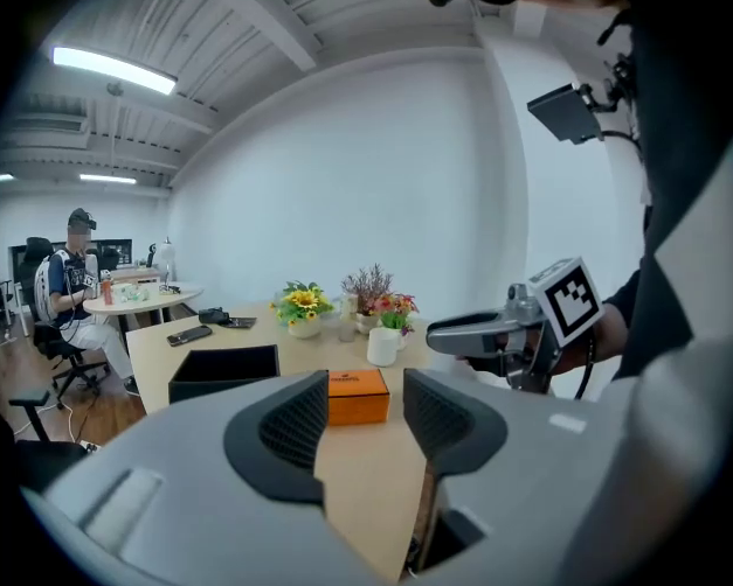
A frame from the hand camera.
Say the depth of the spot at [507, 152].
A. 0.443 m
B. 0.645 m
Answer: B
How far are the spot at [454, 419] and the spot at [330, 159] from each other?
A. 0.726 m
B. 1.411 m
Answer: B
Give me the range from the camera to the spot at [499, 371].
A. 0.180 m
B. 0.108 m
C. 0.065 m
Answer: A
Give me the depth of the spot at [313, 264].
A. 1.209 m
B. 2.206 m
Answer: A
